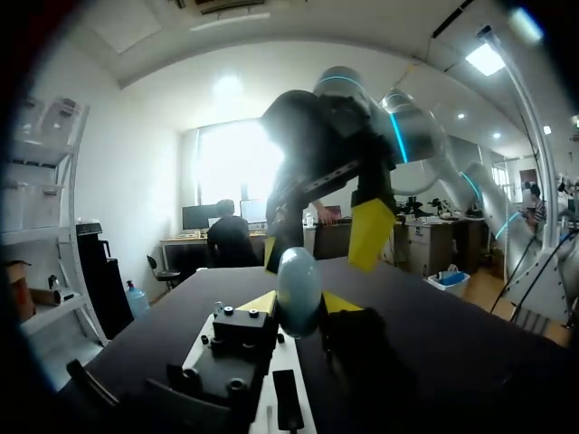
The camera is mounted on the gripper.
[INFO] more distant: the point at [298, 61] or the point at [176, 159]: the point at [176, 159]
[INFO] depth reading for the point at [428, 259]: 5 ft
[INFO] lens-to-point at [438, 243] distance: 5 ft
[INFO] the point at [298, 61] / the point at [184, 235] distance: 9 ft
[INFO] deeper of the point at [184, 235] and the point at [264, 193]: the point at [264, 193]
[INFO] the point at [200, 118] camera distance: 8 ft
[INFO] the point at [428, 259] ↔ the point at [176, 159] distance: 12 ft
